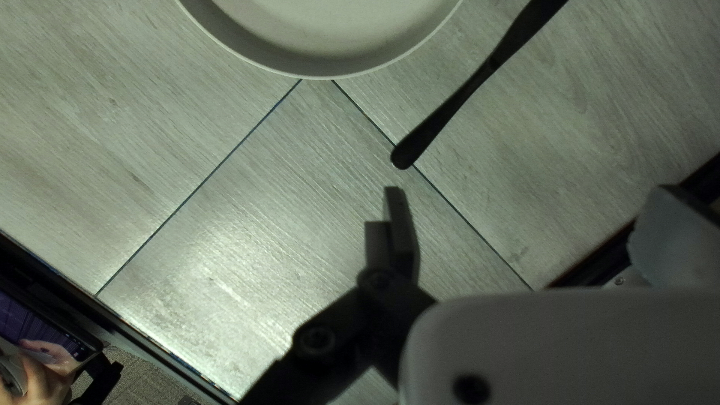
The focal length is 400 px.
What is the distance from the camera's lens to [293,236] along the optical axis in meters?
0.38

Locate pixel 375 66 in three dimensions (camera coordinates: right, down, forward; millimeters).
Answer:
(16, -102, 307)

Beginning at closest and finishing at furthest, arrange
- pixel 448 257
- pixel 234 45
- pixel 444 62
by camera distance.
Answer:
pixel 234 45 < pixel 444 62 < pixel 448 257

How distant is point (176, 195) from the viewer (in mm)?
360

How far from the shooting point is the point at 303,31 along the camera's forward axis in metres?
0.32

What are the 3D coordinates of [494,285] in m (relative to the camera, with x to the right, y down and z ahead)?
(0.139, 0.084, 0.401)

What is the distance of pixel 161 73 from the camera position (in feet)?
1.07

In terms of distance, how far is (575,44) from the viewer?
0.33 metres

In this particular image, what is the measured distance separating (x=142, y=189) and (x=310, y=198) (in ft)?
0.48

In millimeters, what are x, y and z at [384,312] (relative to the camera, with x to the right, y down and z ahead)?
(7, 28, 99)

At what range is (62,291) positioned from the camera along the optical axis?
387mm

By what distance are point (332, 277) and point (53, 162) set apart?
0.26 m

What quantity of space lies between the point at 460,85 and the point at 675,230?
233 millimetres

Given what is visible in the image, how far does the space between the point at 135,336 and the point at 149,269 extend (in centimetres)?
8.1

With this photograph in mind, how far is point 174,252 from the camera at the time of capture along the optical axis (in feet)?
1.24

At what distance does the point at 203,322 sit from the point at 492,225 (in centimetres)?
29.8

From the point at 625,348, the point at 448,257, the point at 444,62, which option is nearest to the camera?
the point at 625,348

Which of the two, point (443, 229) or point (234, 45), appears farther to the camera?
point (443, 229)

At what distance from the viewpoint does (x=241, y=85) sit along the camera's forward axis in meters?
0.33

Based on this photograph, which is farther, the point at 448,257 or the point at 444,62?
the point at 448,257

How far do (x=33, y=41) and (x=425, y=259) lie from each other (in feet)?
1.23

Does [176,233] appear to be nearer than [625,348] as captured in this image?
No

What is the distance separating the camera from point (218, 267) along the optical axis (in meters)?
0.38
